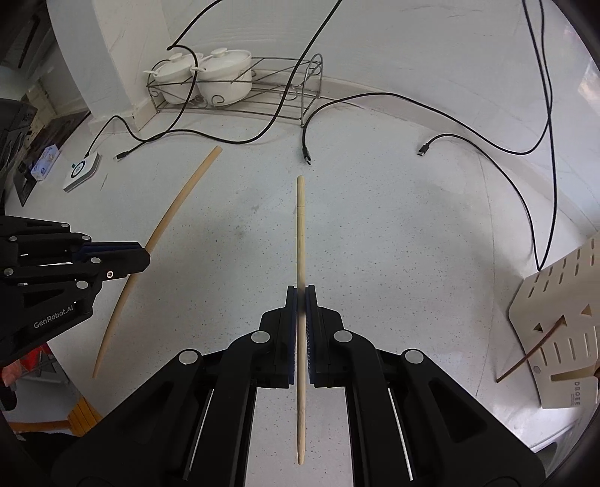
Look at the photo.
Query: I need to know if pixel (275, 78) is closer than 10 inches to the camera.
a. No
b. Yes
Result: a
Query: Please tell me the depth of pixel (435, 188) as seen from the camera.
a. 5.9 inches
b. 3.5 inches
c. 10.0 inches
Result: c
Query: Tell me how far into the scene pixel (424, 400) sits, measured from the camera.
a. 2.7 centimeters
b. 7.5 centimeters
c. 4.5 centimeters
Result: c
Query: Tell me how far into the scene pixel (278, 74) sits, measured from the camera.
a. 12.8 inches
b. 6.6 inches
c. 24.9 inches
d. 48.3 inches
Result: a
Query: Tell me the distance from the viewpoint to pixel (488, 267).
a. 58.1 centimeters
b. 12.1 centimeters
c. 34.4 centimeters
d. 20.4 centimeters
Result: d
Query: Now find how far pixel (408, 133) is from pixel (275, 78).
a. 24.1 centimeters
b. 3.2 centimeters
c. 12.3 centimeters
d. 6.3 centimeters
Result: a
